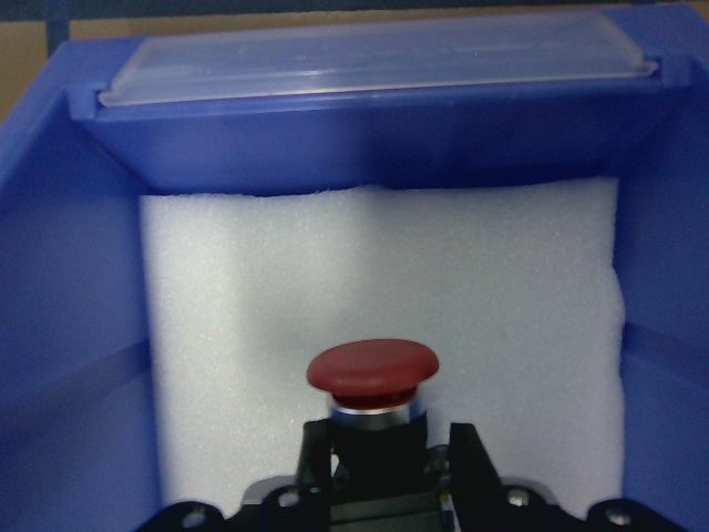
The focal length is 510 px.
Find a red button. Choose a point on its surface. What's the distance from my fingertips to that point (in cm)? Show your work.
Where the fingertips would meet: at (397, 452), depth ≈ 16.0 cm
Red button: at (368, 374), depth ≈ 14.8 cm
Ahead = object depth - fingertip depth = 14.8 - 16.0 = -1.2 cm
Right of the fingertips ≈ -0.9 cm
Down from the fingertips ≈ -2.7 cm
Straight-line distance = √(ahead² + right² + down²) = √((-1.2)² + (-0.9)² + (-2.7)²) = 3.1 cm
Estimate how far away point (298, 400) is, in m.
0.19
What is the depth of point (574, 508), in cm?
19.1
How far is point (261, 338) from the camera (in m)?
0.19
